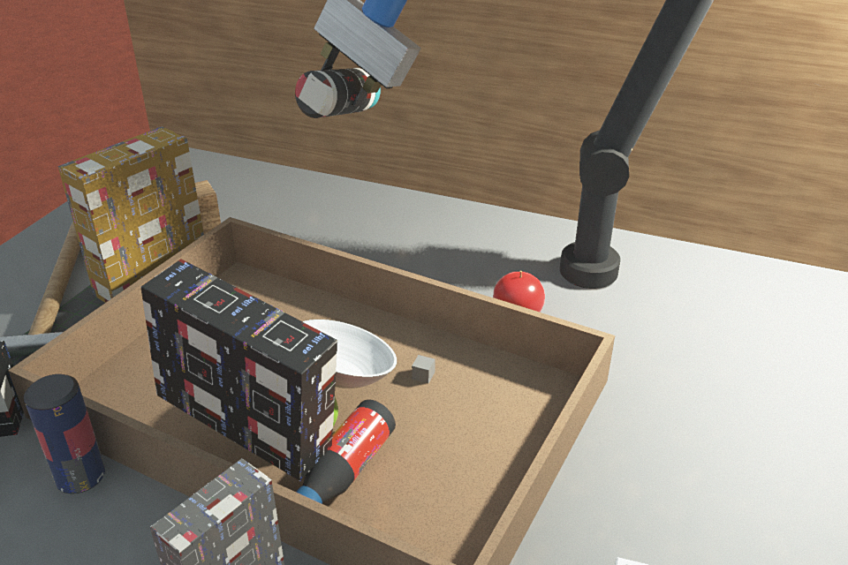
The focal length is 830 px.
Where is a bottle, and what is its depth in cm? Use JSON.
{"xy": [349, 451], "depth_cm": 89.4}
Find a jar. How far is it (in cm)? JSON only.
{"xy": [332, 92], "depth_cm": 109.7}
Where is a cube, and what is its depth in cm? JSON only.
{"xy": [423, 369], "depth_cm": 104.3}
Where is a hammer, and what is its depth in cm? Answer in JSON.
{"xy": [48, 302], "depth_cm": 115.5}
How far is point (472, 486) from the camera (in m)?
0.915
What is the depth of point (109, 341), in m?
1.083
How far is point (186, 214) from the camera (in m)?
1.216
